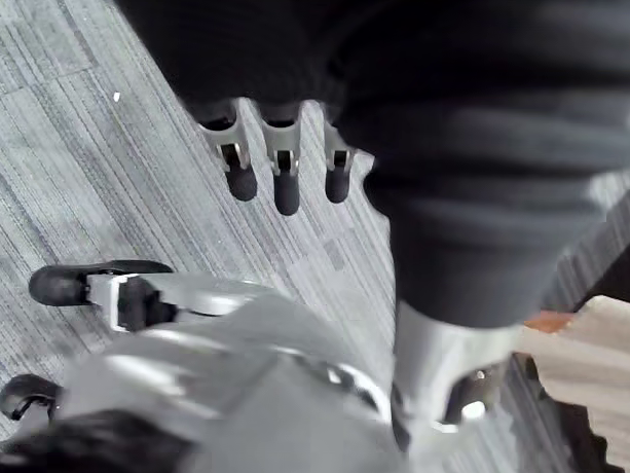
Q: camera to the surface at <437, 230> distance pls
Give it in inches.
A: 2.4 inches
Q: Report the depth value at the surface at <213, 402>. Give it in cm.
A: 11.2 centimetres
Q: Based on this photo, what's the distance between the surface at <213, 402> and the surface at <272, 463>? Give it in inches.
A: 1.2 inches
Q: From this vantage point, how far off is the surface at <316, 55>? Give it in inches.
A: 2.5 inches
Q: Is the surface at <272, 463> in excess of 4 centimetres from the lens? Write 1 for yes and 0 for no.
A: 1
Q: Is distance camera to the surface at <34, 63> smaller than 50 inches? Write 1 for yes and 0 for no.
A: 1
